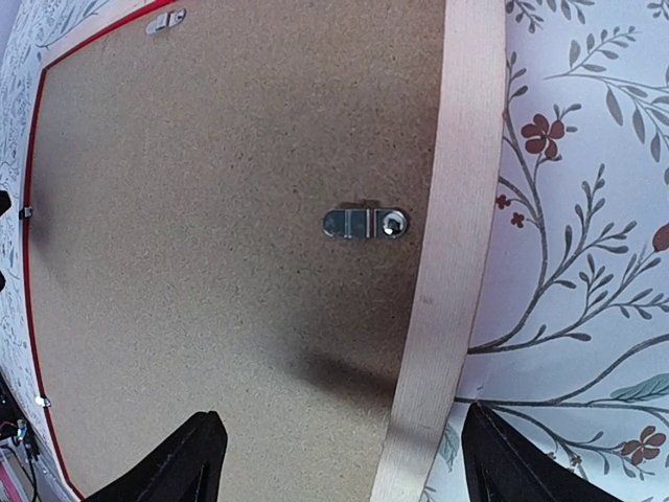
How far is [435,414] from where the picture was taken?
90 mm

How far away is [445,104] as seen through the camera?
85 millimetres

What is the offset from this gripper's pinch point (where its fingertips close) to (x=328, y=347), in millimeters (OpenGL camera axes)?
(-4, 22, -14)

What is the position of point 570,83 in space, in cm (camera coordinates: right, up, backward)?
(6.8, 4.8, -8.1)

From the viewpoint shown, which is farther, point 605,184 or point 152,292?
point 152,292

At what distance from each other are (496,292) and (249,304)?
8.0 cm

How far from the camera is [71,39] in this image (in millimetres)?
199

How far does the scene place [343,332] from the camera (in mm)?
105

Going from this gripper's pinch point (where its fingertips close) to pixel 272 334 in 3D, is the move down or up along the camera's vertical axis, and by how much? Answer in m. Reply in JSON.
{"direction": "up", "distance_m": 0.024}

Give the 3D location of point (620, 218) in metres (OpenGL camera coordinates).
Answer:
(0.080, 0.009, -0.078)

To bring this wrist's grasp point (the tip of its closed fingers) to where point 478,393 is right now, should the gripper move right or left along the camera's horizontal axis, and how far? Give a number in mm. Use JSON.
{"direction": "right", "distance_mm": 43}

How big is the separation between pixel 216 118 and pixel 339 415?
11.2 centimetres

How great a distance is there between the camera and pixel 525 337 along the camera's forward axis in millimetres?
92

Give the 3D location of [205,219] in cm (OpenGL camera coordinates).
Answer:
(-4.8, 1.1, -12.5)

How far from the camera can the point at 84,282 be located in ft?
0.577

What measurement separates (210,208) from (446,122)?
8.6 centimetres

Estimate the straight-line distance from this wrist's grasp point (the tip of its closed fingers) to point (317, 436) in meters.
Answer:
0.024

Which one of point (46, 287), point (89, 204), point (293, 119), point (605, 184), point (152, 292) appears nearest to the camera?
point (605, 184)

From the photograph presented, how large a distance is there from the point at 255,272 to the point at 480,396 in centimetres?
8.3

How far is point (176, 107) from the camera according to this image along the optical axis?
0.131m

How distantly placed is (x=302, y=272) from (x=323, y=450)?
6.3 cm

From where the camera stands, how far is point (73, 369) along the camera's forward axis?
19.8 centimetres

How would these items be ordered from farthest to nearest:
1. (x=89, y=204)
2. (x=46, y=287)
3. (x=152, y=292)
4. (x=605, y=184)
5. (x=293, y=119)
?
(x=46, y=287), (x=89, y=204), (x=152, y=292), (x=293, y=119), (x=605, y=184)

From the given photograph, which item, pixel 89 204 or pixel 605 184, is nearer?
pixel 605 184

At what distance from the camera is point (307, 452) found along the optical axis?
0.376 feet

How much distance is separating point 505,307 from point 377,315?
0.038 meters

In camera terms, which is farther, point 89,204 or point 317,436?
point 89,204
